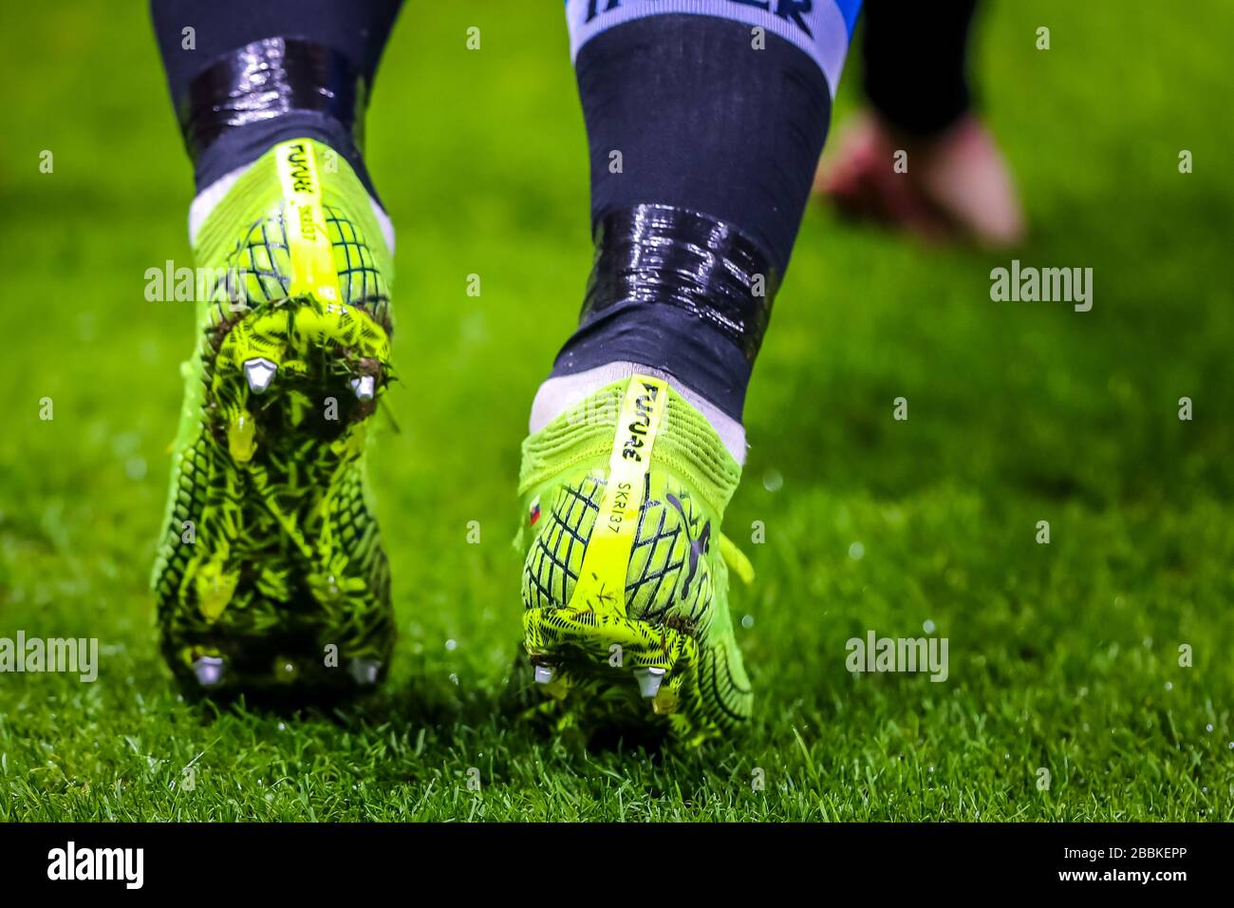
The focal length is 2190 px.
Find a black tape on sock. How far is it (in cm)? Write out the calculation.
Pixel: (677, 302)
Edge pixels: (592, 274), (765, 331)
Span in pixels = √((765 − 592)² + (331 − 274)²) = 182 px
True span ≈ 7.7 cm
Distance = focal length × true span / span in pixels = 2190 × 7.7 / 182 = 92.7 cm
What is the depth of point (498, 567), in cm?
128.5
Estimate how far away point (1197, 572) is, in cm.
124.3
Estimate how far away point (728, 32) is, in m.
0.941
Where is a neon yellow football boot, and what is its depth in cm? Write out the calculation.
Pixel: (283, 440)
Edge pixels: (264, 689), (301, 140)
Span in pixels = √((301 − 264)² + (689 − 140)²) = 550 px
True span ≈ 23.8 cm
Distance = focal length × true span / span in pixels = 2190 × 23.8 / 550 = 94.8 cm
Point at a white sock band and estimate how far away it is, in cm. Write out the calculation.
Pixel: (615, 372)
Edge pixels: (541, 387), (743, 426)
Span in pixels = √((743 − 541)² + (426 − 387)²) = 206 px
True span ≈ 8.6 cm
Distance = focal length × true span / span in pixels = 2190 × 8.6 / 206 = 91.4 cm
